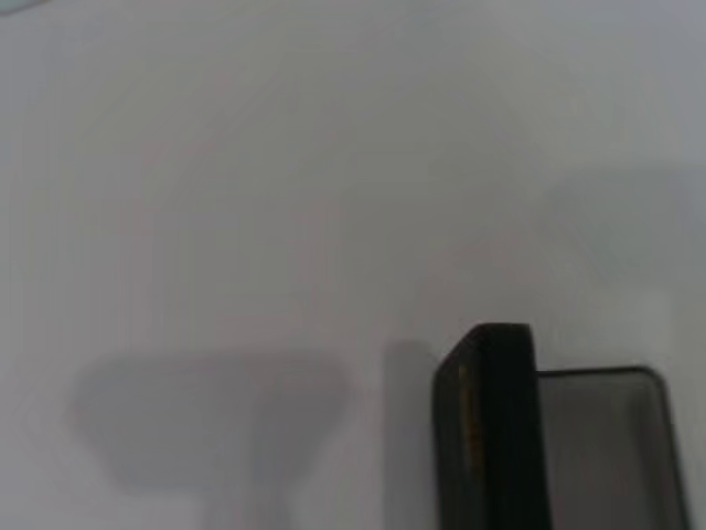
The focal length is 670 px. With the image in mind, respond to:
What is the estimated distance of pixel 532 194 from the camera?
328 millimetres

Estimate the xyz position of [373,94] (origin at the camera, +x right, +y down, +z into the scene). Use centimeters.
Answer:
(1.5, -9.1, 35.3)

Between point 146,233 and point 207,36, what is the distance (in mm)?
119

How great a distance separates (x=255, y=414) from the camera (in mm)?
296

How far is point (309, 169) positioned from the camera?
0.34m

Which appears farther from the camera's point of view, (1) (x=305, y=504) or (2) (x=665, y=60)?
(2) (x=665, y=60)

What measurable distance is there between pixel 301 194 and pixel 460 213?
79 mm

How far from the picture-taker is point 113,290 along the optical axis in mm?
320

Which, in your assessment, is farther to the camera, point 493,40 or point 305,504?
point 493,40

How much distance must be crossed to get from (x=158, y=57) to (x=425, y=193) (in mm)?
164

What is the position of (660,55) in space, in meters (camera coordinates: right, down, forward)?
(0.162, -0.110, 0.351)

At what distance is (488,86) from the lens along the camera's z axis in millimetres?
351

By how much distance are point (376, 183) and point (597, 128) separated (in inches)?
4.47

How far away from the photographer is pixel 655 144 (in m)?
0.33

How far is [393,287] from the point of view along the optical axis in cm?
31.4

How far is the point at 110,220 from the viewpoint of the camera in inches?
13.11
